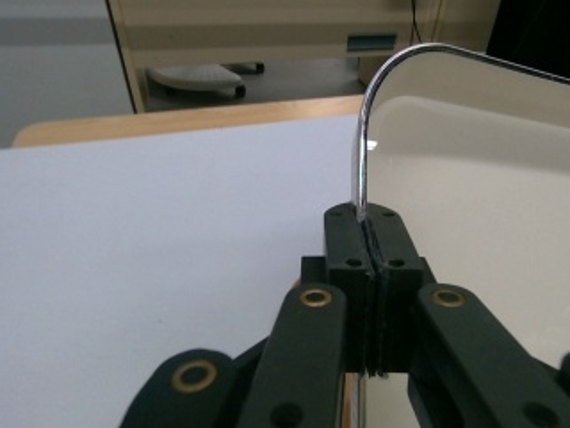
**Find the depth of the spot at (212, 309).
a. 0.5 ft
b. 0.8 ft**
b.

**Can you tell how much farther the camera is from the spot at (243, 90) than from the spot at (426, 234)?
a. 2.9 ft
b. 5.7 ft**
b.

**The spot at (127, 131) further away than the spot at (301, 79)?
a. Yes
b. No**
b.

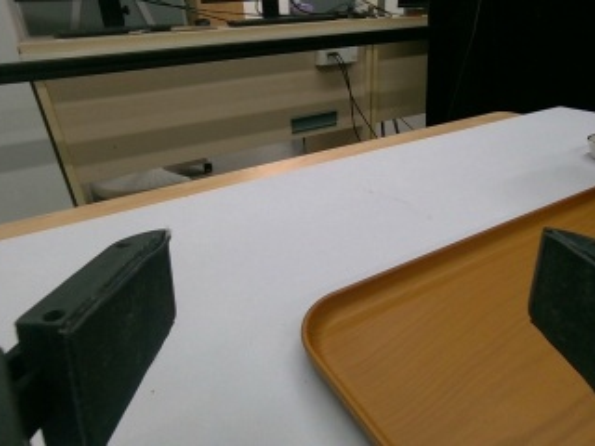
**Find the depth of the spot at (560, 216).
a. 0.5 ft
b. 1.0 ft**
b.

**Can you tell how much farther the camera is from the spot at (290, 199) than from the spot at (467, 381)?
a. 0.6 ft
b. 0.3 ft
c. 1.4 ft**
a.

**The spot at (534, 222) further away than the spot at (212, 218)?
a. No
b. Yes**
a.

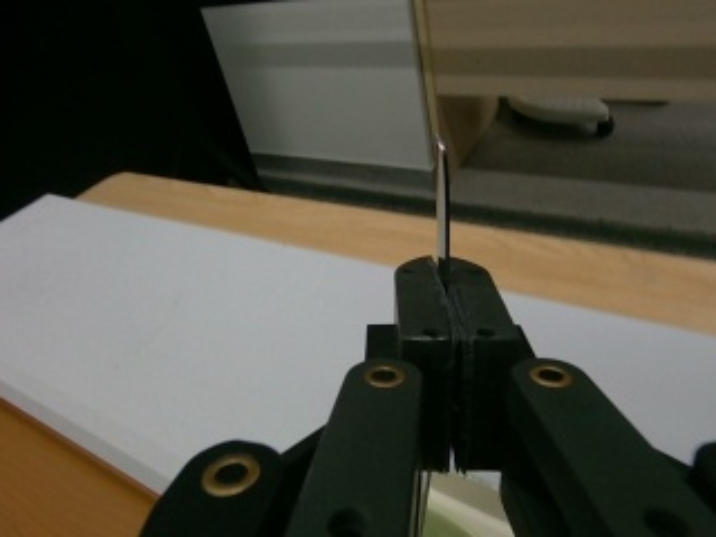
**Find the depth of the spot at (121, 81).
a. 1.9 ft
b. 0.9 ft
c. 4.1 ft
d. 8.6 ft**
c.

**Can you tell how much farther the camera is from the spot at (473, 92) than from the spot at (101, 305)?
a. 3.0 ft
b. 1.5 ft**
a.

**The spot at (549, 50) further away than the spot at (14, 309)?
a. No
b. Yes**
b.

